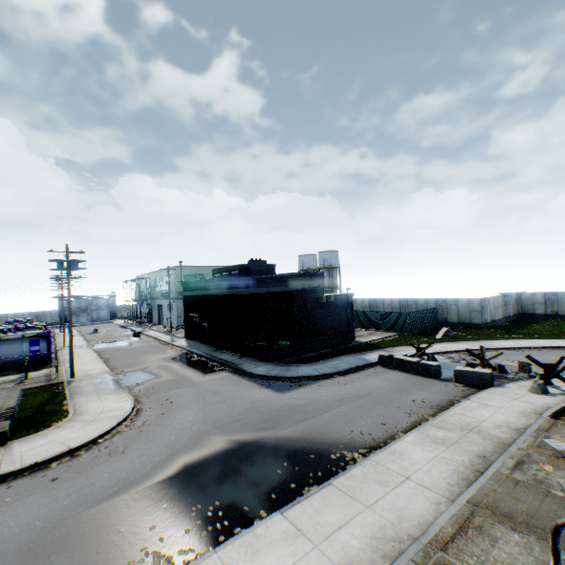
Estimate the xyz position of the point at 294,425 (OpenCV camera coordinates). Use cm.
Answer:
(53, 635, 1344)

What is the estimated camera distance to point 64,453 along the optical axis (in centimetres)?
1160

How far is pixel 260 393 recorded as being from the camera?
699 inches

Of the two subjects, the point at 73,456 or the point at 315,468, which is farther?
the point at 73,456

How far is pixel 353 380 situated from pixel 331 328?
1061 cm

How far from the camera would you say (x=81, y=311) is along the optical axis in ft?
226

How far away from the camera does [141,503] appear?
886 cm

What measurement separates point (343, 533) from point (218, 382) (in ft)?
46.1

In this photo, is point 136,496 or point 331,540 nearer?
point 331,540

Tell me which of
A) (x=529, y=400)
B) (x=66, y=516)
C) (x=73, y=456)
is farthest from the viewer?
(x=529, y=400)

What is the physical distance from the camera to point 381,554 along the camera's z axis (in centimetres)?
669

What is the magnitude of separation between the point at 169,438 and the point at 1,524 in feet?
17.9

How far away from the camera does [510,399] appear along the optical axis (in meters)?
14.9

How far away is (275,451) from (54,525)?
678 cm

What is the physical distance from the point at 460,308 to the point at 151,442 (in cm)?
3525

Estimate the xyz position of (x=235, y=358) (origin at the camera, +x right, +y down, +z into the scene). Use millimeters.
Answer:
(-4077, 6610, 26253)

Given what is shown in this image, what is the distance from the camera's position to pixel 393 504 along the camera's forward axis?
26.9ft

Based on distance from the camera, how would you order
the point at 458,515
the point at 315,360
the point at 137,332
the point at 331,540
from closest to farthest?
the point at 331,540 → the point at 458,515 → the point at 315,360 → the point at 137,332

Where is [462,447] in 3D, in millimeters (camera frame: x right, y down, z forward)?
(6243, 5800, 10805)

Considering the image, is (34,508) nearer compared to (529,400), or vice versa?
(34,508)

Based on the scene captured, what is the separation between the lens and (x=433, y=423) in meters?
12.8

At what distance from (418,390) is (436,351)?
9.55 m

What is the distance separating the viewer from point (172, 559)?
22.8 ft
